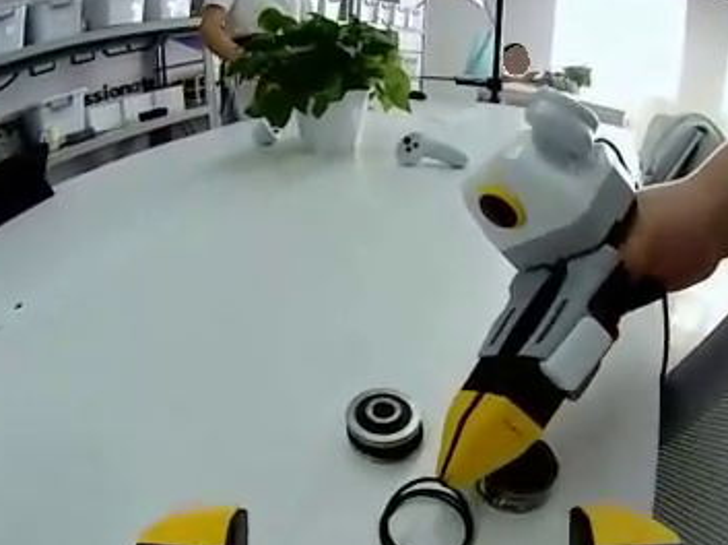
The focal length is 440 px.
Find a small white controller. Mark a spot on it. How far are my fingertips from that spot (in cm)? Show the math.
Where the fingertips would meet: at (439, 520), depth ≈ 11.6 cm
Small white controller: at (417, 147), depth ≈ 73.1 cm
Ahead = object depth − fingertip depth = 73.1 − 11.6 = 61.5 cm
Right of the fingertips ≈ -2.0 cm
Down from the fingertips ≈ -35.4 cm
Straight-line distance = √(ahead² + right² + down²) = √(61.5² + (-2.0)² + (-35.4)²) = 71.0 cm
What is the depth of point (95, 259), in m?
0.419
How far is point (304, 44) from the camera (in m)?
0.681
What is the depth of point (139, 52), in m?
1.930
